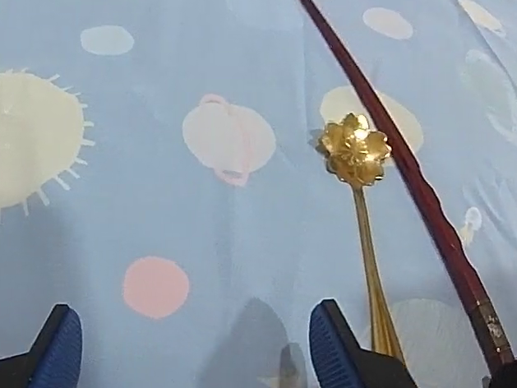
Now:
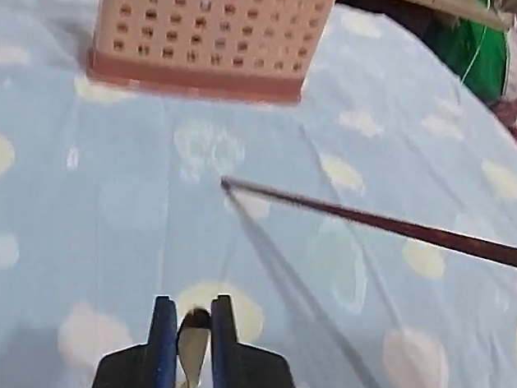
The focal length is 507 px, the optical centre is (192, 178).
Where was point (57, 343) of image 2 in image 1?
[181, 130]
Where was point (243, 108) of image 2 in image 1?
out of view
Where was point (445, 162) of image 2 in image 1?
out of view
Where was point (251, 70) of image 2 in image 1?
out of view
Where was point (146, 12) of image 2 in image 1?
out of view
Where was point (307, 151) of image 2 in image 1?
out of view
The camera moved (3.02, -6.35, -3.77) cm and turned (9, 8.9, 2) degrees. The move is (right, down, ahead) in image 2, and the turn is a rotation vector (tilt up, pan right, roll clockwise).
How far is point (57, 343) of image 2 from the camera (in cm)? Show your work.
Same point in image 1: (181, 130)
Lens distortion: too large to triangulate
Depth by eye ≈ 22.0 cm
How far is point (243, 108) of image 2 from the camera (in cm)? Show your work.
Same point in image 1: out of view, so can't triangulate
Depth by eye ≈ 40.0 cm
